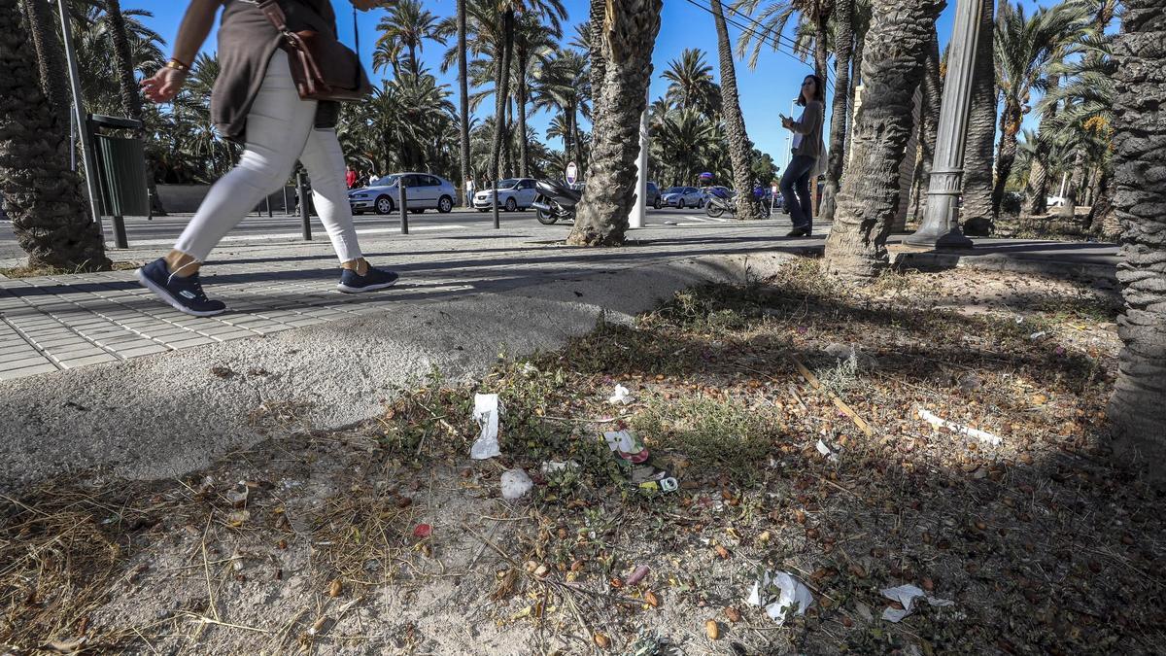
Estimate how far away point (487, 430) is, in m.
2.29
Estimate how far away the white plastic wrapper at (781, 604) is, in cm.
180.4
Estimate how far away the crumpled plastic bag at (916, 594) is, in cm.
183.7
